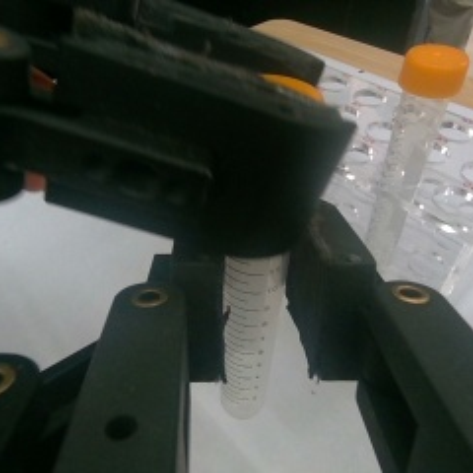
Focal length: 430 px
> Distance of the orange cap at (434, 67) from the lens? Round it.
~14 centimeters.
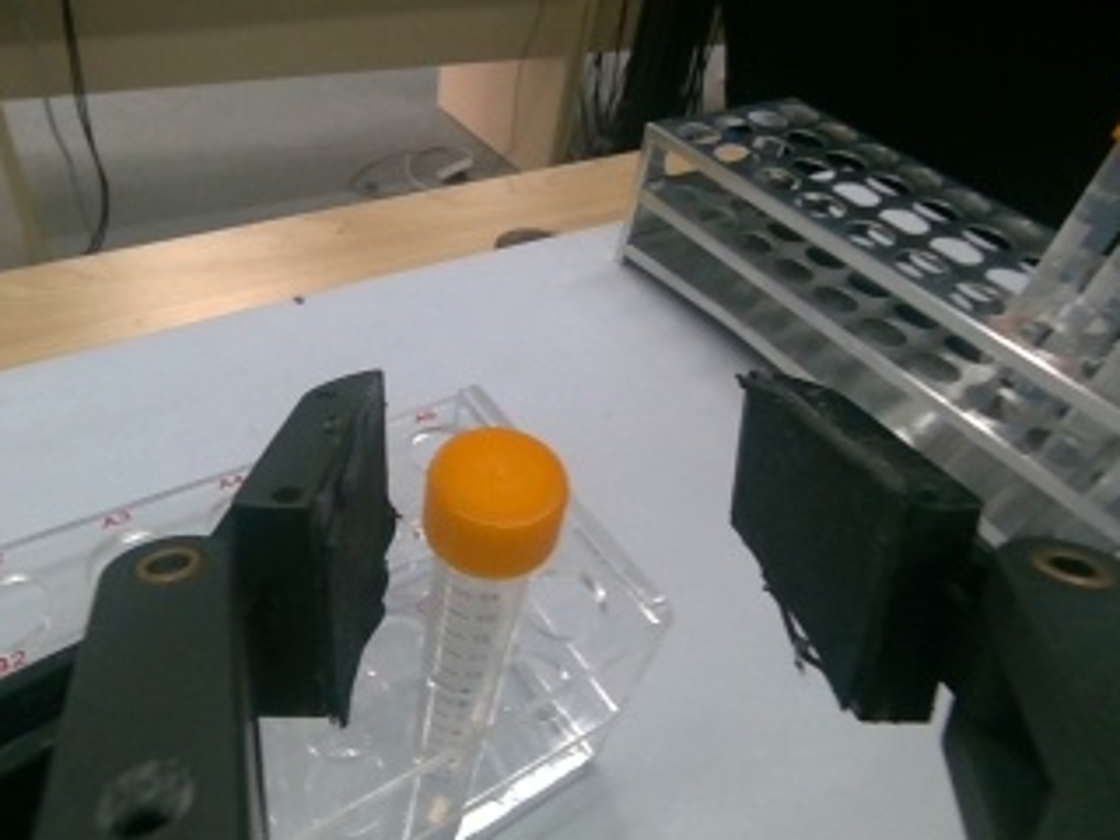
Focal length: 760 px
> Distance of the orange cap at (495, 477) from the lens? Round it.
~11 centimeters.
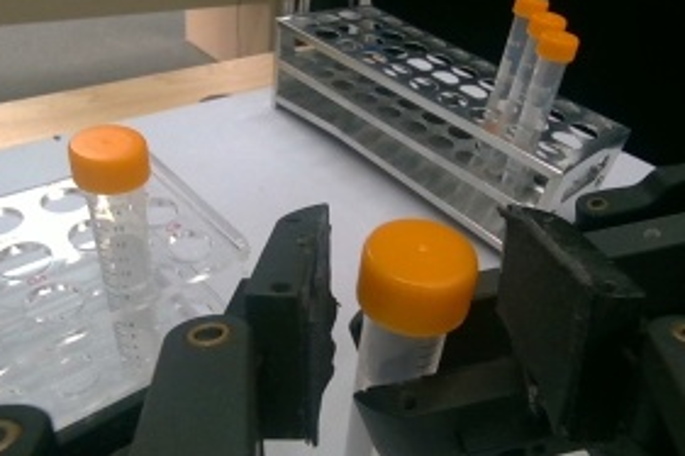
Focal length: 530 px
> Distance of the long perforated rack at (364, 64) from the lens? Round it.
~36 centimeters.
